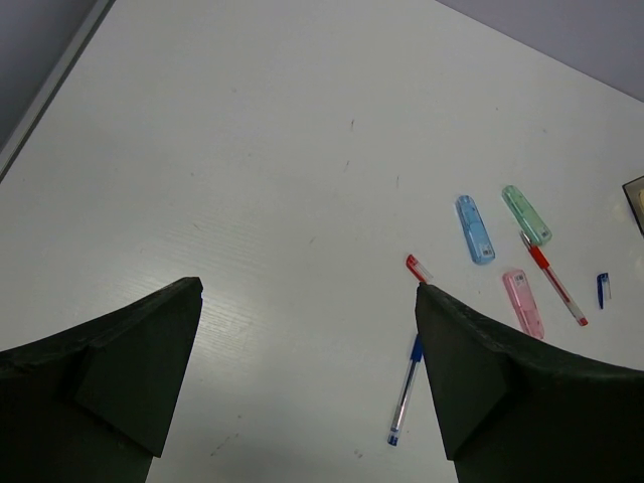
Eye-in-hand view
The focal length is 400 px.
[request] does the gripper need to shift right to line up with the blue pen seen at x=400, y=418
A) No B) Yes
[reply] B
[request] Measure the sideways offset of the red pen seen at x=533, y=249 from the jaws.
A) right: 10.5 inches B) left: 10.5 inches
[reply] A
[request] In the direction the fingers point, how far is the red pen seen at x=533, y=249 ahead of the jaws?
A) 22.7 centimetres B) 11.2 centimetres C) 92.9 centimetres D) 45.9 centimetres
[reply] A
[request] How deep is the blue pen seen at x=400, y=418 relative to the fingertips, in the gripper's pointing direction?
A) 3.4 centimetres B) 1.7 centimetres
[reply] A
